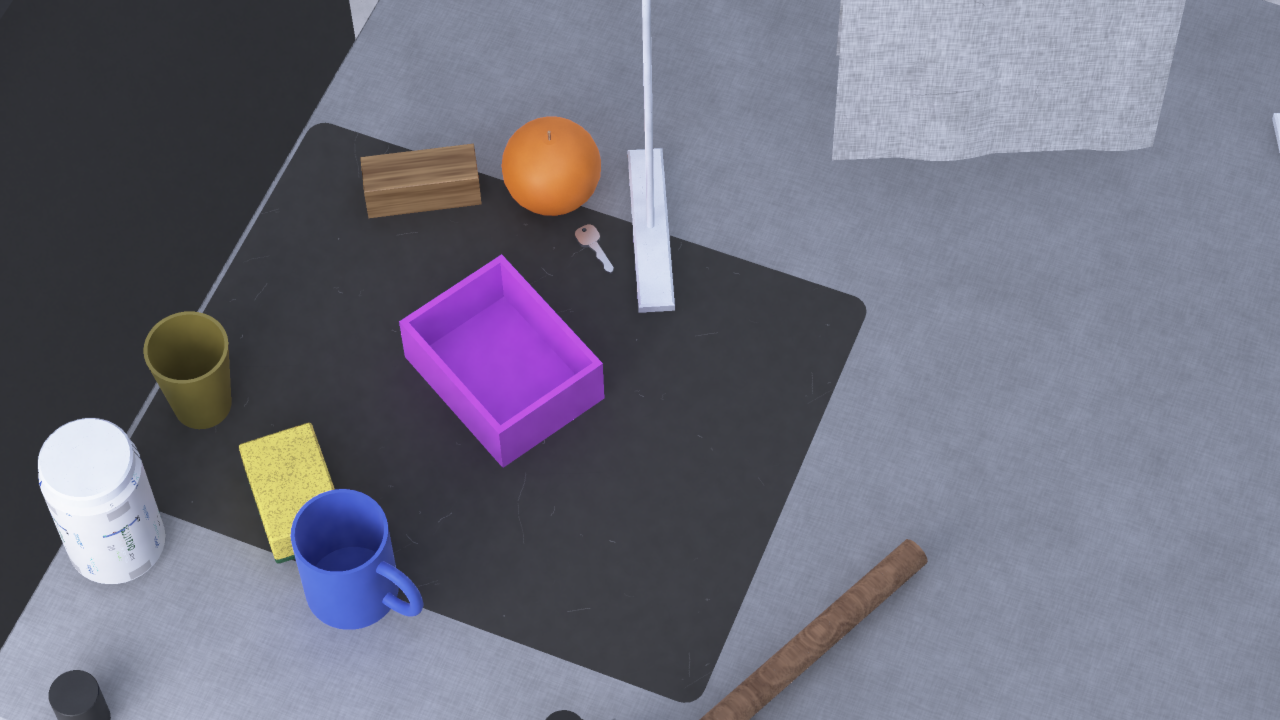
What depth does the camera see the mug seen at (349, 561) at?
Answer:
The camera is 217 centimetres from the mug seen at (349, 561).
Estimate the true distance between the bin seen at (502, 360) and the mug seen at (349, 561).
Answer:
Straight line: 22 centimetres.
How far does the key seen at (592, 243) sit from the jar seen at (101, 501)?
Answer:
Straight line: 49 centimetres.
